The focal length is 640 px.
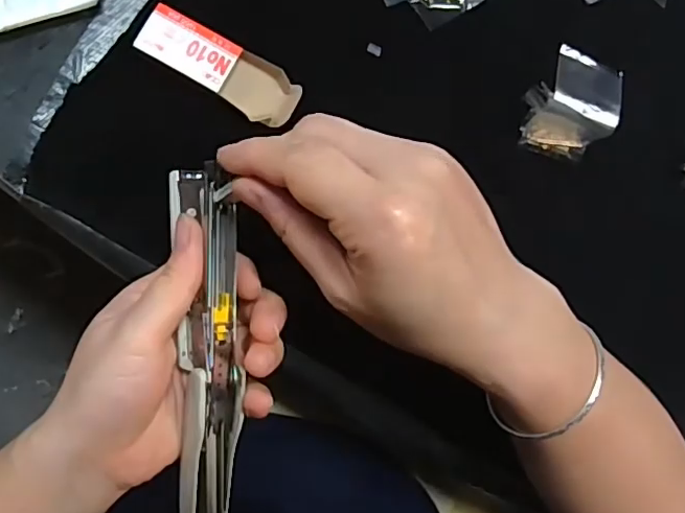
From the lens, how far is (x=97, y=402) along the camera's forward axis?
0.246 m

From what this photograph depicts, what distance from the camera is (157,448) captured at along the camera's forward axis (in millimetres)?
270

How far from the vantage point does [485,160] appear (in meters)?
0.380

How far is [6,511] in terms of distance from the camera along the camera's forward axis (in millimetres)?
241

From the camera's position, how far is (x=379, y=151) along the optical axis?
0.711 feet

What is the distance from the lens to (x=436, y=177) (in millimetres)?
214

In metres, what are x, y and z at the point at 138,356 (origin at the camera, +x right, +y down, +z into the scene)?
(-0.083, 0.042, 0.252)

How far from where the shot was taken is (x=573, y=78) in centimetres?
36.1

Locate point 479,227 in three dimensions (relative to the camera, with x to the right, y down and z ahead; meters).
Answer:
(0.049, -0.010, 0.227)

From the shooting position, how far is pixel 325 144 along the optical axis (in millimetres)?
222

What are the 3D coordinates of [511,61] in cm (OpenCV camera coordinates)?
(11.1, -12.2, 38.9)

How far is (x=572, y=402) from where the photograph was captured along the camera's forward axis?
0.256 meters
